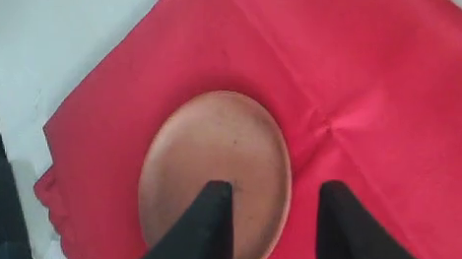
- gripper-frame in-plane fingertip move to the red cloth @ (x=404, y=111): 8.7 cm to the right, 5.7 cm down
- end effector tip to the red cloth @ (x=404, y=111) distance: 21.8 cm
